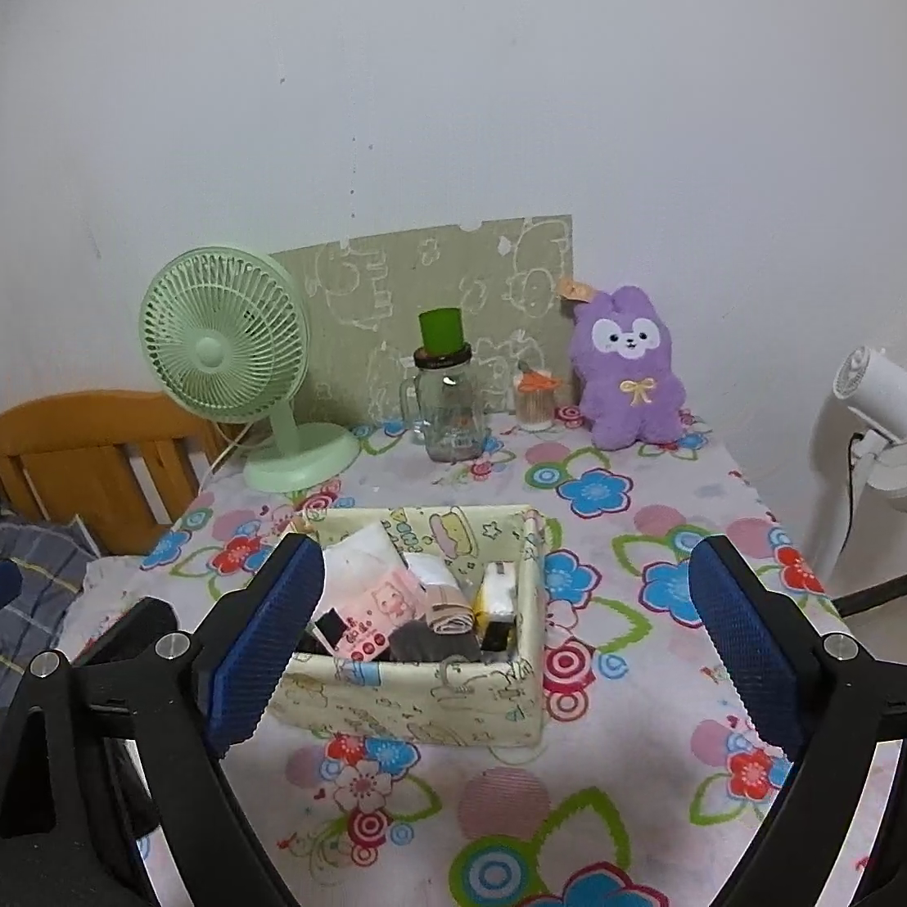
Need the closer of the purple plush bunny located at (620, 350) and the green desk fan located at (224, 328) to the camera. Reply in plain English.
Answer: That would be the green desk fan.
Report the point-to-point distance between the green desk fan located at (224, 328) and the purple plush bunny located at (620, 350). Reply in plain English.
Answer: Approximately 46.5 cm.
Verify: width of the purple plush bunny located at (620, 350) > 6 cm? True or false?
Answer: true
